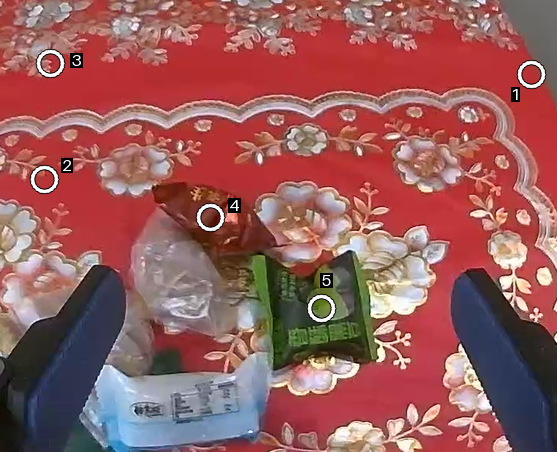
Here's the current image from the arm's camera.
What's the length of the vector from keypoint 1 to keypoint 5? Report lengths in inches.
roughly 11.3 inches

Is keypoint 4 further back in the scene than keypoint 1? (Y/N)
N

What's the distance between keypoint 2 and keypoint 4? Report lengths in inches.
Somewhere around 5.4 inches.

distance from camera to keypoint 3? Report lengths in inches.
Keypoint 3 sits about 13.8 inches away.

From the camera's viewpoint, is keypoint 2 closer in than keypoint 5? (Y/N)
N

